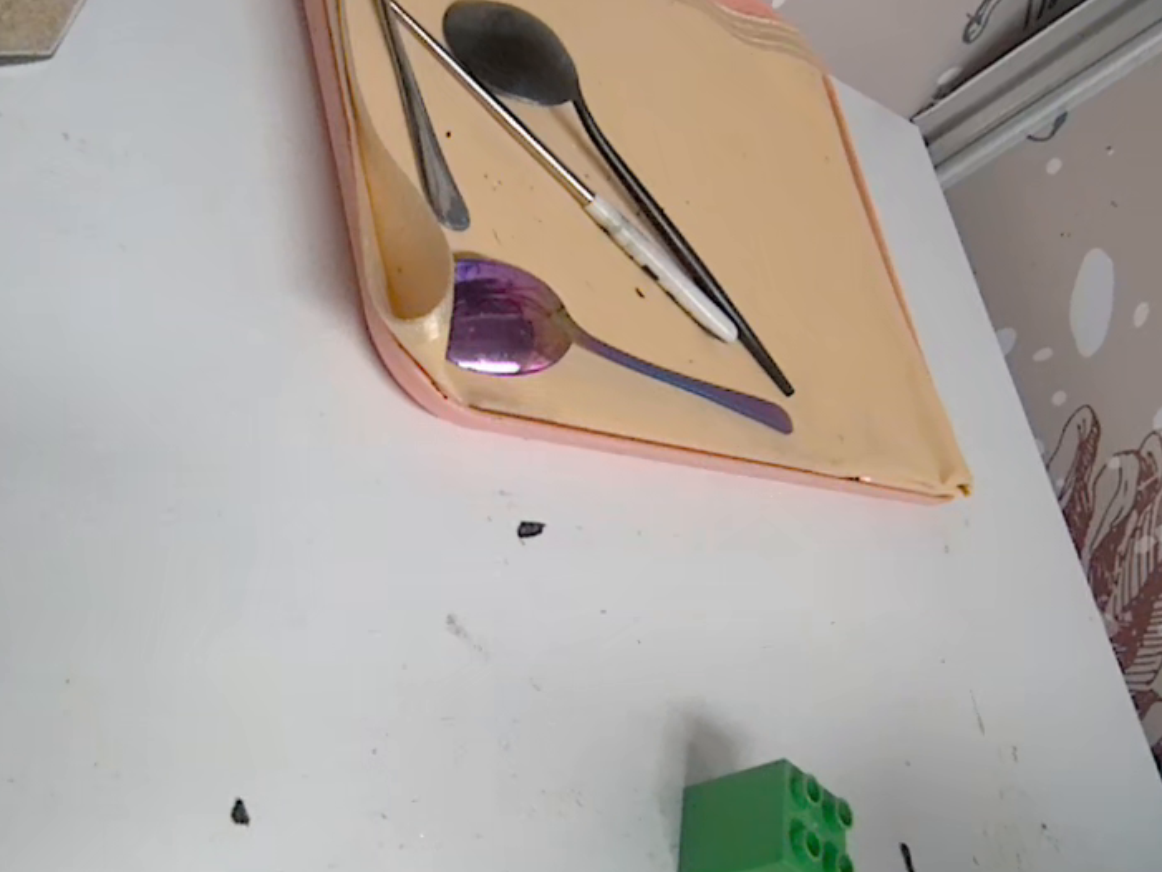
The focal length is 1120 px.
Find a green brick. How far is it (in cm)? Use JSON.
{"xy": [766, 821], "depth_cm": 32.9}
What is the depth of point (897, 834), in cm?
44.1
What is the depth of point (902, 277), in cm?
64.6
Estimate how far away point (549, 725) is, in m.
0.330
